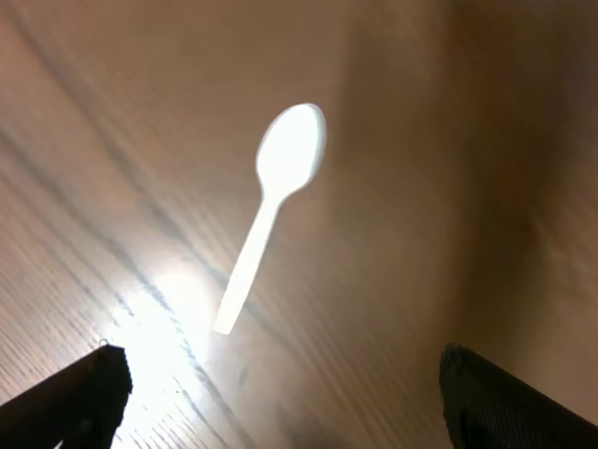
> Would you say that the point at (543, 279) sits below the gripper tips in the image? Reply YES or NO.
NO
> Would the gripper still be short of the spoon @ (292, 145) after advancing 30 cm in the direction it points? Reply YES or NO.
NO
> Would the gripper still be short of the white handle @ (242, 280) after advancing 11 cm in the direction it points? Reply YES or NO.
YES
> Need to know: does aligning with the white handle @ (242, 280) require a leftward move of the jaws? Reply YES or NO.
YES
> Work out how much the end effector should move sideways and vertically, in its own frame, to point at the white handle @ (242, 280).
2.6 cm left, then 8.9 cm down
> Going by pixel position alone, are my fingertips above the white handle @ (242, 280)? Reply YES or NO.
NO
